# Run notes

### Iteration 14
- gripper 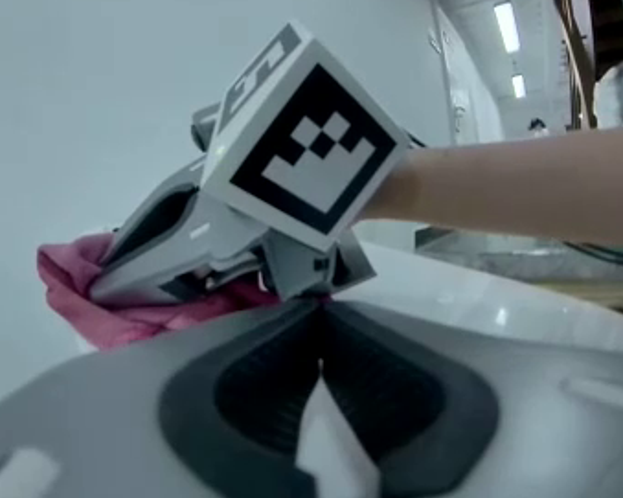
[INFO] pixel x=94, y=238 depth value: 15.4 cm
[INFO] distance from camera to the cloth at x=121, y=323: 13.8 cm
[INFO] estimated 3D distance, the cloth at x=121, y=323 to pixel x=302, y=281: 10.1 cm
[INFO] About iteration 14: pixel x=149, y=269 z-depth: 13.1 cm

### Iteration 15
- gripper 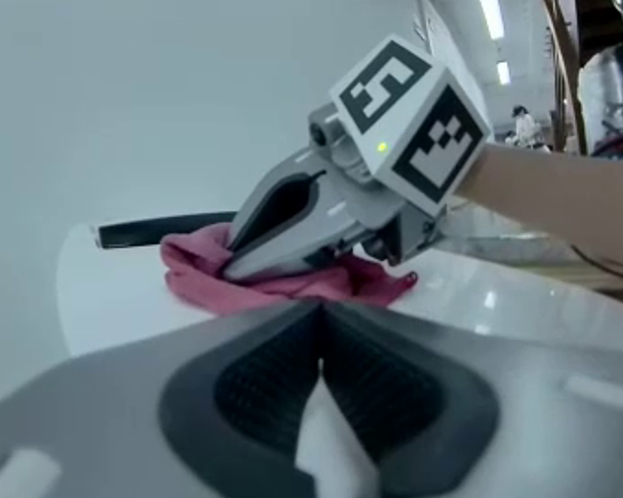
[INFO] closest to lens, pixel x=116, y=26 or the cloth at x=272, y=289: The cloth at x=272, y=289
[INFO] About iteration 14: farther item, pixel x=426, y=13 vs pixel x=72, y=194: Pixel x=426, y=13

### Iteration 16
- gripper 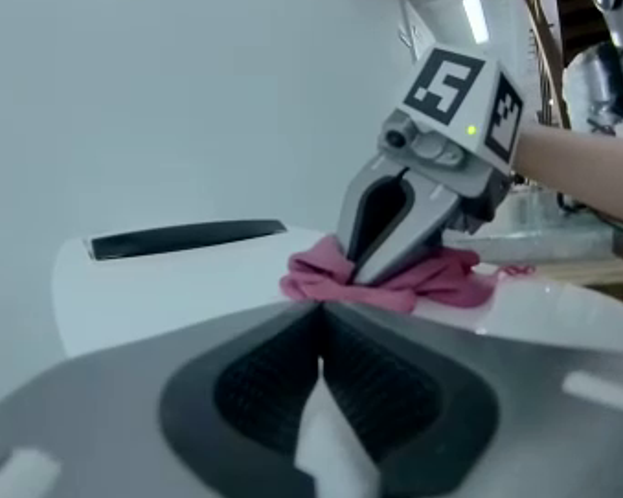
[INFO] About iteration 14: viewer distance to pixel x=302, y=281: 13.5 cm
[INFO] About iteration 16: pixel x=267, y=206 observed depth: 83.3 cm

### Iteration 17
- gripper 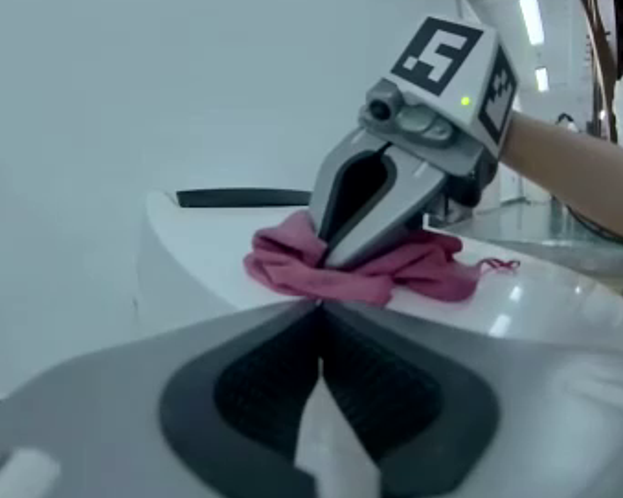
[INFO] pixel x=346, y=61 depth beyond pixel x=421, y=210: 70.0 cm
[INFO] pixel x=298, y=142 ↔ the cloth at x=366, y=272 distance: 71.7 cm
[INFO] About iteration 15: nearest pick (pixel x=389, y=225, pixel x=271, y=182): Pixel x=389, y=225

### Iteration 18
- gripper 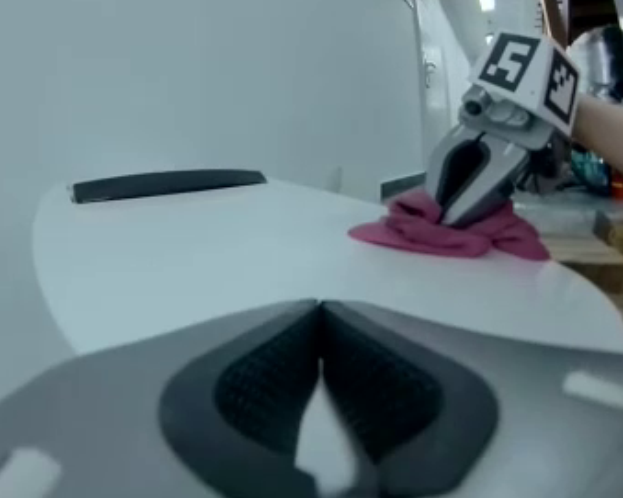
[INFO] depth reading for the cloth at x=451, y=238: 21.5 cm
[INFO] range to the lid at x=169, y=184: 34.7 cm
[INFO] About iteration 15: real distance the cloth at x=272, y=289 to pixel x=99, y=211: 47.3 cm

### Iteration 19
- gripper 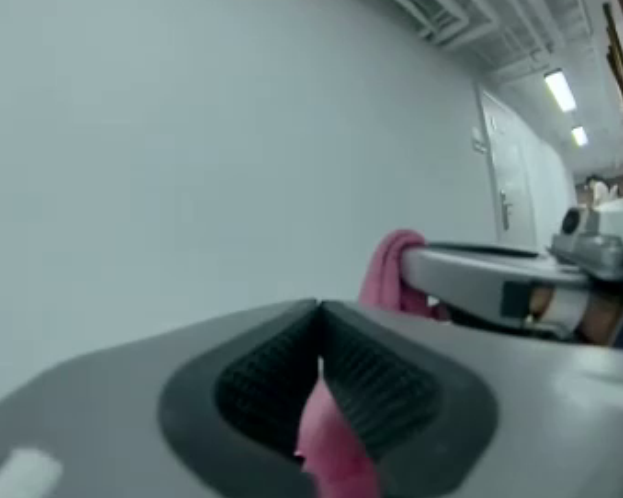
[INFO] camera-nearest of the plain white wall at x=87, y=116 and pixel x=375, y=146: The plain white wall at x=87, y=116
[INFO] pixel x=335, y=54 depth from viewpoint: 113.5 cm
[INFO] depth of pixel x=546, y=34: 151.7 cm
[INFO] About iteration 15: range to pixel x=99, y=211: 45.9 cm
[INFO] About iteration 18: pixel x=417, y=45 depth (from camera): 175.9 cm
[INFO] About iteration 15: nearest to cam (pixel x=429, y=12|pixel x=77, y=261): Pixel x=77, y=261
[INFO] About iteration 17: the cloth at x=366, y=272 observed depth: 18.1 cm
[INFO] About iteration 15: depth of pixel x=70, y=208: 41.4 cm
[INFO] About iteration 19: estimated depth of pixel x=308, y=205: 107.5 cm
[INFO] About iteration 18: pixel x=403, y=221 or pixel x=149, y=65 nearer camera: Pixel x=403, y=221
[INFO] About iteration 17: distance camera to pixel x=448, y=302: 18.4 cm
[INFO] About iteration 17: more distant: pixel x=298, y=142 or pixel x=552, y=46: Pixel x=552, y=46
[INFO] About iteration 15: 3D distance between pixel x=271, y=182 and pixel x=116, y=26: 58.0 cm
